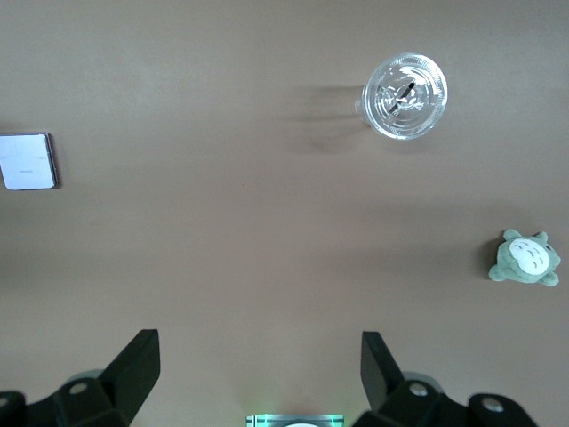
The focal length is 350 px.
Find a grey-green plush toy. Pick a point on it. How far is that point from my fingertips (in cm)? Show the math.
Where the fingertips would meet: at (264, 340), depth: about 16.4 cm
Grey-green plush toy: at (528, 260), depth: about 54.2 cm
Forward = object depth - fingertip depth = 54.2 - 16.4 = 37.8 cm
Right of the fingertips: about 39.6 cm
Down from the fingertips: about 1.2 cm
Distance = sqrt(forward^2 + right^2 + down^2) = sqrt(37.8^2 + 39.6^2 + 1.2^2) = 54.8 cm
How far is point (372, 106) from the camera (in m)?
0.415
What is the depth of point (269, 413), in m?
0.688
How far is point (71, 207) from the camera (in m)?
0.571
